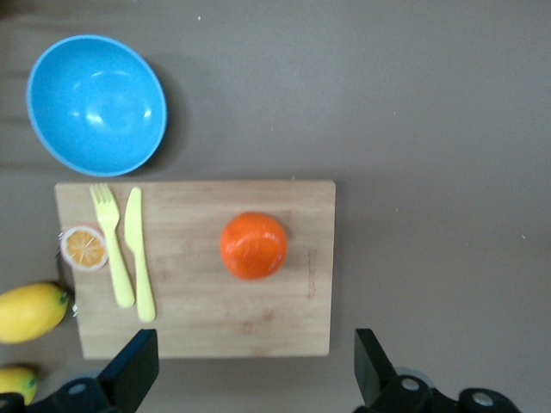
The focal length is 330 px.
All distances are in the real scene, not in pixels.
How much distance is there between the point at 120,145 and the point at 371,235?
318mm

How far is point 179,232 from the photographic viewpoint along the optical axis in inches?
15.90

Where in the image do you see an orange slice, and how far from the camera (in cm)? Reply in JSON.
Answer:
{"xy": [84, 248], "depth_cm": 40.2}

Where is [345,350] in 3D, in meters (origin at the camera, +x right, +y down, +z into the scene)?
(0.094, 0.197, 0.465)

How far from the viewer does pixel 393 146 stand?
40.0 cm

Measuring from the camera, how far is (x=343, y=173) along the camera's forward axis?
0.406 m

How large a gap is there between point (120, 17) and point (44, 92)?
0.376ft

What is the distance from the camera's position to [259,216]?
370 mm

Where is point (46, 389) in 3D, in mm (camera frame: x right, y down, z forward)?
(-326, 252, 466)

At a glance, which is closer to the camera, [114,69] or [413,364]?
[114,69]

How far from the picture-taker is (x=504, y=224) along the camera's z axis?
428 millimetres

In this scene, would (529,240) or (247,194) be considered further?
(529,240)

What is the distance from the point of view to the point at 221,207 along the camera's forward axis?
0.399 meters

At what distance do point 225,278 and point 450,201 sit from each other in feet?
0.985

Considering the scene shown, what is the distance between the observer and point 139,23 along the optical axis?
1.184 feet

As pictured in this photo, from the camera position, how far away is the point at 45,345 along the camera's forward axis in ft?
1.477

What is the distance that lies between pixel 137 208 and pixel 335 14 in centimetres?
31.5
